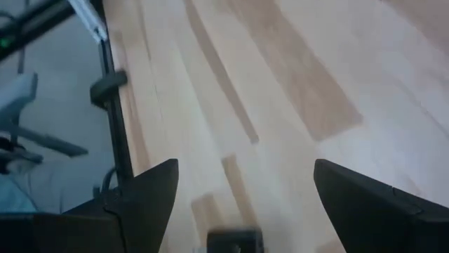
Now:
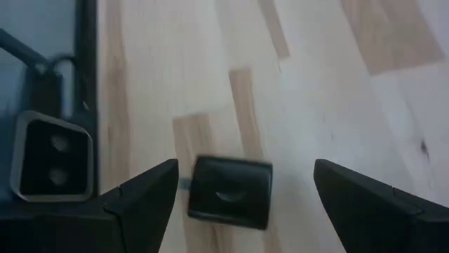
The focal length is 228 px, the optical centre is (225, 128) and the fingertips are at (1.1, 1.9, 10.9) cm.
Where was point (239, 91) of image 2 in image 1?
[231, 173]
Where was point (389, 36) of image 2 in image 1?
[323, 110]
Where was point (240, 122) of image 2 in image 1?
[236, 196]
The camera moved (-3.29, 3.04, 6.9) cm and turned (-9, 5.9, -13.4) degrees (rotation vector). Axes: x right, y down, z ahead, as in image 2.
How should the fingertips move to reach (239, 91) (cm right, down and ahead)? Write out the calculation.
Match in image 1: (231, 173)
Lens distortion: small
Corrected for the turn = (231, 173) rotated by (9, -5.9, 13.4) degrees = (201, 134)
Disparity in y = 134 − 91 = 43 px
Pixels from centre = 134 − 128 = 6 px
Depth = (focal length × move down − pixels from centre × move ahead) ÷ disparity = (228 × 3.04 − 6 × 6.9) ÷ 43 = (693.12 − 41.4) ÷ 43 = 651.72 ÷ 43 = 15.2 cm
Right of the camera = (x − centre x) × depth ÷ focal length = (239 − 225) × 15.2 ÷ 228 = 0.9 cm
Down from the camera = (y − centre y) × depth ÷ focal length = (91 − 128) × 15.2 ÷ 228 = -2.5 cm
Offset = (right, down, depth) − fingertips = (0.9, -2.5, 15.2) − (1.1, 1.9, 10.9) = (-0.2, -4.4, 4.3) cm
Would closing now pinch that exact spot? no
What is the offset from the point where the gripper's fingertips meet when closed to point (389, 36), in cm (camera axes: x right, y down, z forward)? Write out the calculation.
Match in image 1: (323, 110)
Lens distortion: small
Corrected for the turn = (323, 110) rotated by (9, -5.9, 13.4) degrees = (303, 95)
Disparity in x = 303 − 389 = -86 px
Pixels from centre = 303 − 225 = 78 px
Depth = (focal length × move right − pixels from centre × move ahead) ÷ disparity = (228 × (-3.29) − 78 × 6.9) ÷ (-86) = (-750.12 − 538.2) ÷ (-86) = -1288.32 ÷ (-86) = 15.0 cm
Right of the camera = (x − centre x) × depth ÷ focal length = (389 − 225) × 15.0 ÷ 228 = 10.8 cm
Down from the camera = (y − centre y) × depth ÷ focal length = (36 − 128) × 15.0 ÷ 228 = -6.1 cm
Offset = (right, down, depth) − fingertips = (10.8, -6.1, 15.0) − (1.1, 1.9, 10.9) = (9.7, -8.0, 4.1) cm
Would closing now pinch that exact spot? no
